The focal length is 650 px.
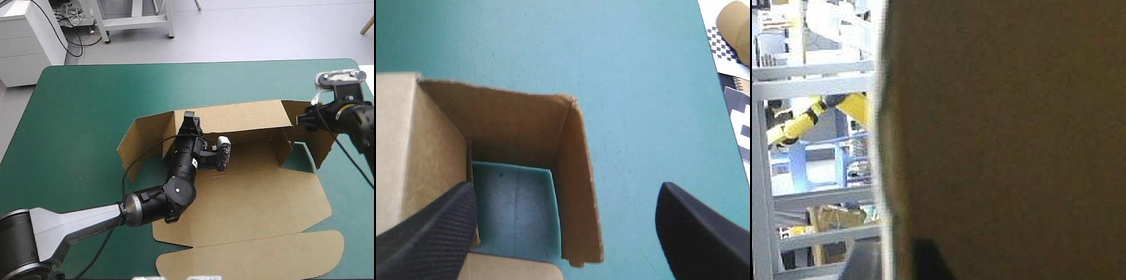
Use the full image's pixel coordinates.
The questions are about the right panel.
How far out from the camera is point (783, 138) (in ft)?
12.004

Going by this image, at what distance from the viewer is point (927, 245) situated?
0.115 metres

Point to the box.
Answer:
(1105, 97)

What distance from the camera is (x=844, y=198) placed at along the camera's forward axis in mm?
3301

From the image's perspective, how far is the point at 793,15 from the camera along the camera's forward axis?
145.18 inches

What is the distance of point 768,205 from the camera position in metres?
1.881
